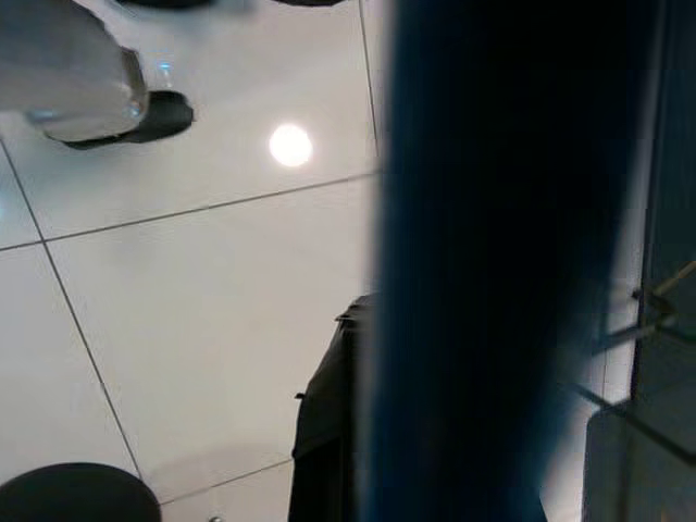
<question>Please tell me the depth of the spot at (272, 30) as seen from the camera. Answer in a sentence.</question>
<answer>It's 0.654 meters away.</answer>
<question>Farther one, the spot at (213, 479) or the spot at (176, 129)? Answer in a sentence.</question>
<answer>It's the spot at (213, 479).</answer>
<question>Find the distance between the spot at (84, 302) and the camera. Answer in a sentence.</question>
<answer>It's 0.673 meters away.</answer>
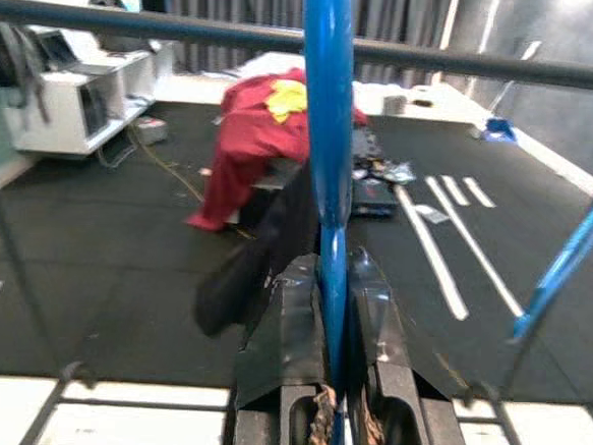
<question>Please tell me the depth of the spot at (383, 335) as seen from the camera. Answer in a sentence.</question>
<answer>It's 0.071 meters away.</answer>
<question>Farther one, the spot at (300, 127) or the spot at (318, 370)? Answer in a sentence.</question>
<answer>It's the spot at (300, 127).</answer>
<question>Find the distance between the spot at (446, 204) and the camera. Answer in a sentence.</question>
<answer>It's 1.883 meters away.</answer>
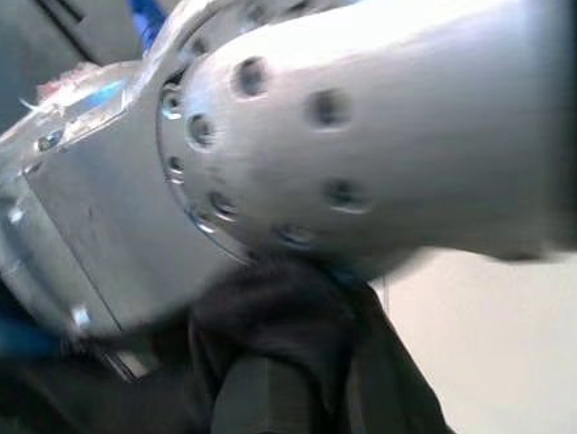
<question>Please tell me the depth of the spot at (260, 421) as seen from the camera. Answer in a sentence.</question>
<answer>It's 0.064 meters away.</answer>
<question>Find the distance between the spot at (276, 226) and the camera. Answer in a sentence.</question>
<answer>It's 0.086 meters away.</answer>
